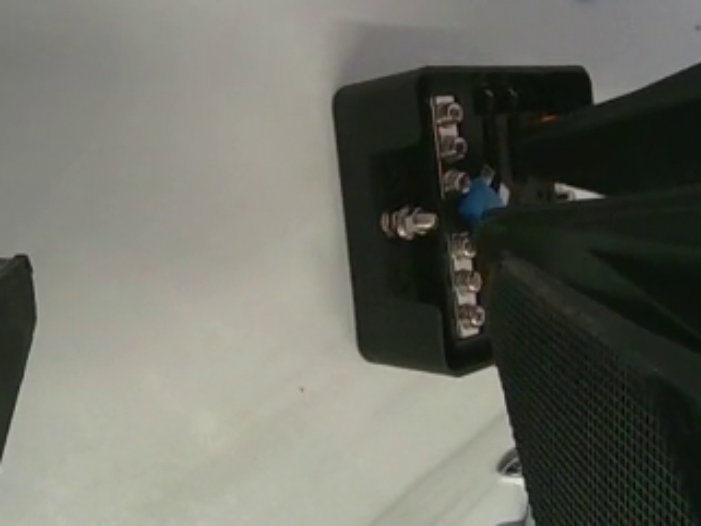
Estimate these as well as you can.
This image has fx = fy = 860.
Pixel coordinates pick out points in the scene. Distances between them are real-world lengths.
Can you measure the point at (258, 60) to the point at (219, 302)? Reply in plain English.
=> I get 68 mm.
Distance between the point at (195, 516) and the point at (361, 520) please
Reply in plain English.
=> Somewhere around 59 mm.
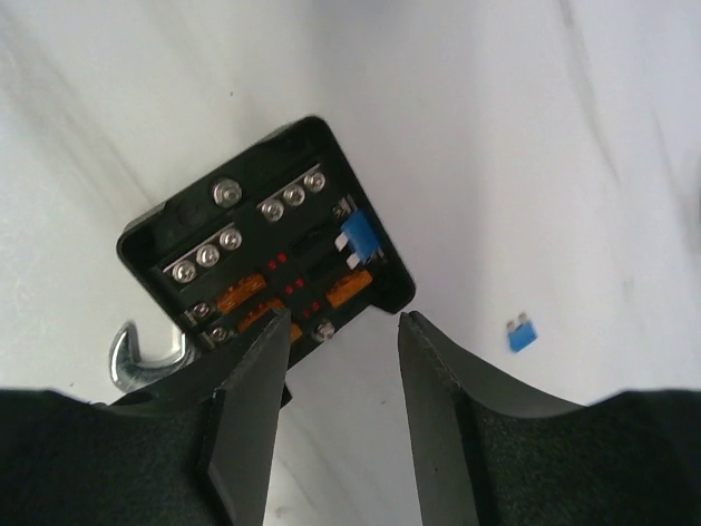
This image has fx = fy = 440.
Can you measure the point at (455, 300) to the point at (301, 506)? Reply in plain English.
=> I get 135 mm.
Distance between the point at (371, 334) and the point at (222, 378) please
Reply in plain English.
=> Somewhere around 143 mm.
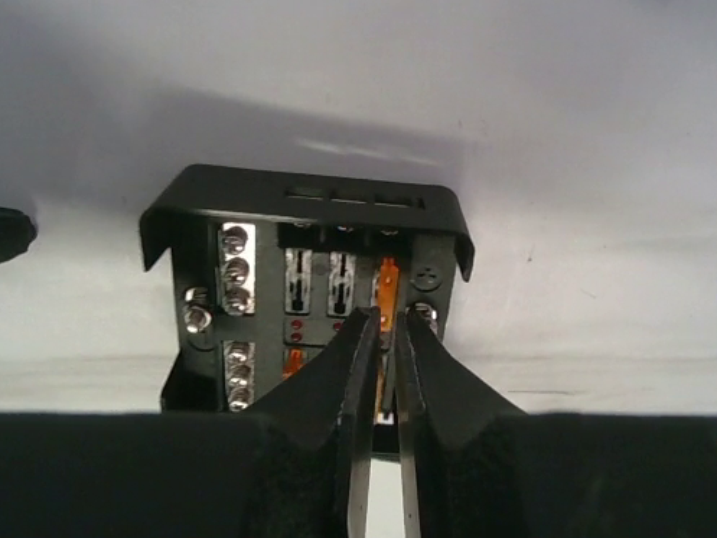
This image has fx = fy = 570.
Can you measure the point at (427, 388) to the point at (429, 238)? Reply in plain English.
=> I get 70 mm.
Distance between the point at (641, 149) and the point at (349, 173) please
Reply in plain English.
=> Somewhere around 89 mm.
